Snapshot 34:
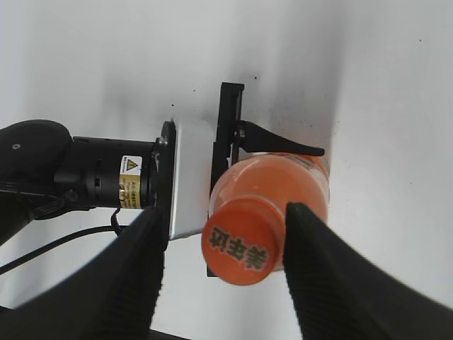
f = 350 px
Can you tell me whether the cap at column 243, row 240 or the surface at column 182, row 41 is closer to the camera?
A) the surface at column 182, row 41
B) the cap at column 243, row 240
B) the cap at column 243, row 240
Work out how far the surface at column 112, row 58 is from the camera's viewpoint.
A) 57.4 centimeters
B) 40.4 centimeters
B) 40.4 centimeters
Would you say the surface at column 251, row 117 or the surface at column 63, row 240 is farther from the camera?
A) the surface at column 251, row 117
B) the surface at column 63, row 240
B) the surface at column 63, row 240
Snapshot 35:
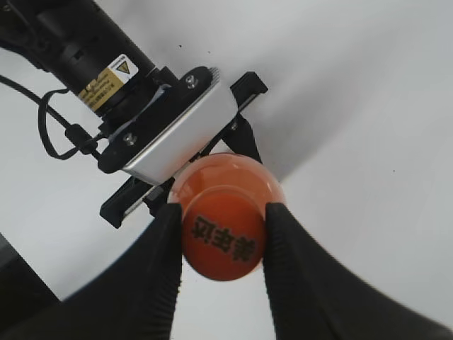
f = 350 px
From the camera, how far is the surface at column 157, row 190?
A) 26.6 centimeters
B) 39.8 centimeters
A) 26.6 centimeters
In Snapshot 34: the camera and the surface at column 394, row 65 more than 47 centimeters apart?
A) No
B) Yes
A) No
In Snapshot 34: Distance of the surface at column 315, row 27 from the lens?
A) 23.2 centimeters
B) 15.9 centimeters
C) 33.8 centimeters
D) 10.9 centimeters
C) 33.8 centimeters
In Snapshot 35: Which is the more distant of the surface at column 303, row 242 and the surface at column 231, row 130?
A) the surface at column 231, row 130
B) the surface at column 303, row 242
A) the surface at column 231, row 130
